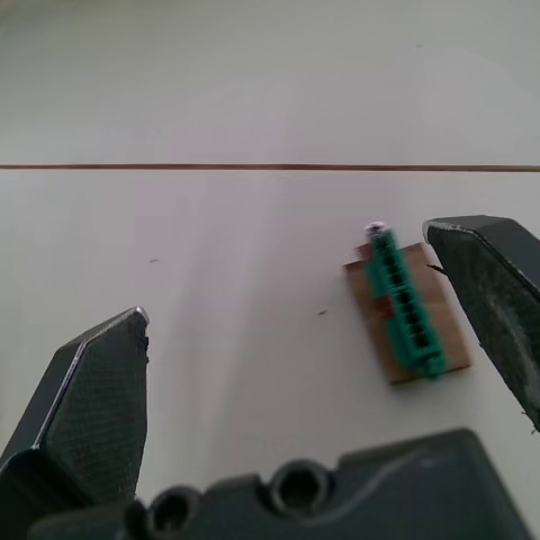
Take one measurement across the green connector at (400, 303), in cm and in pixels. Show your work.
Real size ~ 5.0 cm
Edge pixels: (372, 223), (427, 377)
Size in the image = sqrt((427 - 372)**2 + (377 - 223)**2) = 164 px
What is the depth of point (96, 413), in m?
0.076
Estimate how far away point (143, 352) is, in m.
0.100
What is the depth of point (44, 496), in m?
0.063
